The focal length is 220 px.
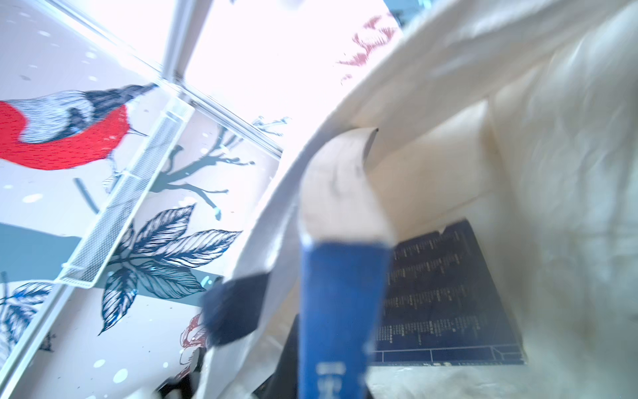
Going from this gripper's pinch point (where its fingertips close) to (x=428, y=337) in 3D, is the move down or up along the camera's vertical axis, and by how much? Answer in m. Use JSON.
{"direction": "down", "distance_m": 0.077}

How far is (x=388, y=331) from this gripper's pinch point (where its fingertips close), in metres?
0.19

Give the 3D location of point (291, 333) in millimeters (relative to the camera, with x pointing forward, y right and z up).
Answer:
(81, -9, -46)

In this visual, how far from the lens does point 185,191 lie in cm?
66.8

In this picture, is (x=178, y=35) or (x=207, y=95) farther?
(x=207, y=95)

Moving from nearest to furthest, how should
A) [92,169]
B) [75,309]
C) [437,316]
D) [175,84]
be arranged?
[437,316], [75,309], [92,169], [175,84]

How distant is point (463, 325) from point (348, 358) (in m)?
0.21

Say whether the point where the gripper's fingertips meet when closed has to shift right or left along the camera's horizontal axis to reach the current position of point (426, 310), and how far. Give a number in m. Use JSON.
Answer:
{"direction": "right", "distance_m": 0.111}

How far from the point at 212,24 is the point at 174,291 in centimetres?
64.6

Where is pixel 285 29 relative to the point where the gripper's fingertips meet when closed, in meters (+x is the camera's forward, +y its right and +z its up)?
(0.434, -0.075, 0.420)

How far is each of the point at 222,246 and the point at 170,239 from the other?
0.462 ft

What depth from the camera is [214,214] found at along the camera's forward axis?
0.70 meters

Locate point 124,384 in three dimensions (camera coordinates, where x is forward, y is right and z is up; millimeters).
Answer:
(508, -441, -399)

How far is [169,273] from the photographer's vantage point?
23.74 inches

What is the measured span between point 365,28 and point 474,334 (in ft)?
1.80

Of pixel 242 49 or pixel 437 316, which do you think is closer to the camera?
pixel 437 316

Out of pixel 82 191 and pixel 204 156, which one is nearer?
pixel 82 191

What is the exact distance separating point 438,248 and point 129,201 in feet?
2.09

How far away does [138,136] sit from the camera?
61.7 cm

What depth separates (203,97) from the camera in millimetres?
728

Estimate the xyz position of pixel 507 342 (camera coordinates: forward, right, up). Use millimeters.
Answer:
(180, 154, -110)

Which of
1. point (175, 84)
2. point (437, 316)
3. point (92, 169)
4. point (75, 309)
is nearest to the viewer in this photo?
point (437, 316)

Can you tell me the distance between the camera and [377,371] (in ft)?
0.77

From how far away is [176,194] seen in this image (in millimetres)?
651

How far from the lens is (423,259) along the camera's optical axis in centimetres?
25.6

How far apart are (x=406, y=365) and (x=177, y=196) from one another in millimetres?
676

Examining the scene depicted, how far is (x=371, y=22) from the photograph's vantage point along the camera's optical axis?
1.577ft
